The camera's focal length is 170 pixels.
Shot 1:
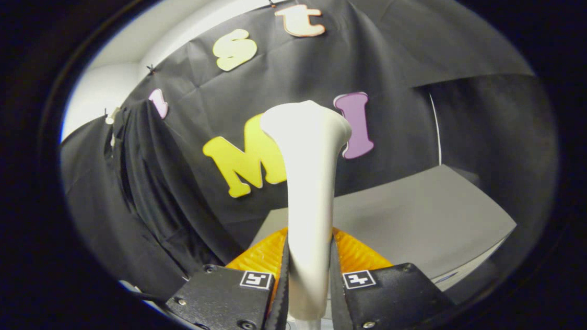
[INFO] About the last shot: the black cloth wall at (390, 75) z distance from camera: 0.46 meters
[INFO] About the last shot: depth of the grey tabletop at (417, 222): 0.21 meters
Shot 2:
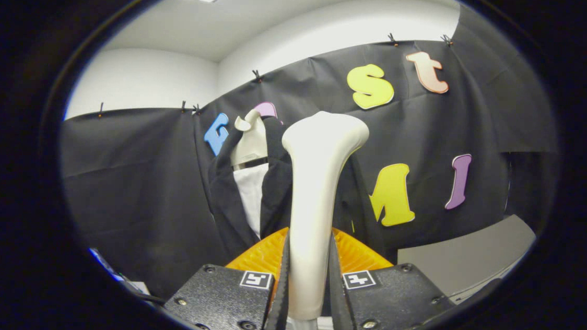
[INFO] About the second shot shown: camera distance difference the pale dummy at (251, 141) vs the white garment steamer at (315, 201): 0.26 meters
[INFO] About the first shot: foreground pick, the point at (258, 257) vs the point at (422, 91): The point at (258, 257)
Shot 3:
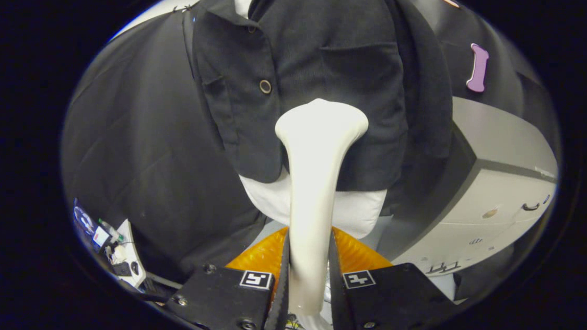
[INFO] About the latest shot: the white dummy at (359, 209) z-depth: 0.26 meters
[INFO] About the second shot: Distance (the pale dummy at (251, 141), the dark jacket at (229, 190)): 0.15 meters
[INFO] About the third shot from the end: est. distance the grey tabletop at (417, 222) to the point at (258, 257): 0.26 meters
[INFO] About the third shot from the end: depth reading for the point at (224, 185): 0.73 meters
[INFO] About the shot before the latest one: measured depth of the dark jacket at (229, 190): 0.39 meters
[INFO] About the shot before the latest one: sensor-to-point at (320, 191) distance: 0.12 meters
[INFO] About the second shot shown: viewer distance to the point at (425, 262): 0.50 meters
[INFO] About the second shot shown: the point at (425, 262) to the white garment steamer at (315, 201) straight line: 0.92 meters
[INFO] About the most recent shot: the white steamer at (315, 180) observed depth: 0.13 meters
